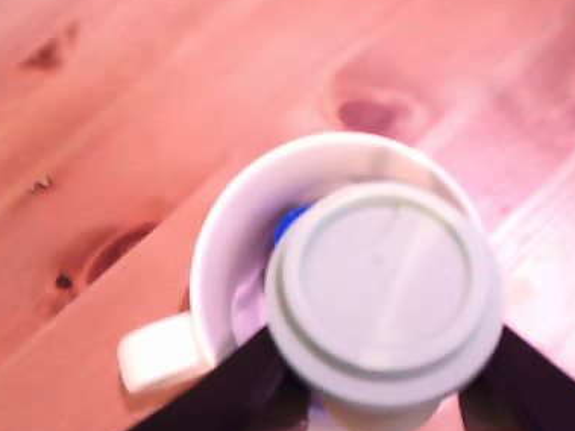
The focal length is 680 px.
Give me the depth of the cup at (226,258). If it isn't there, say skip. 20.7 cm.
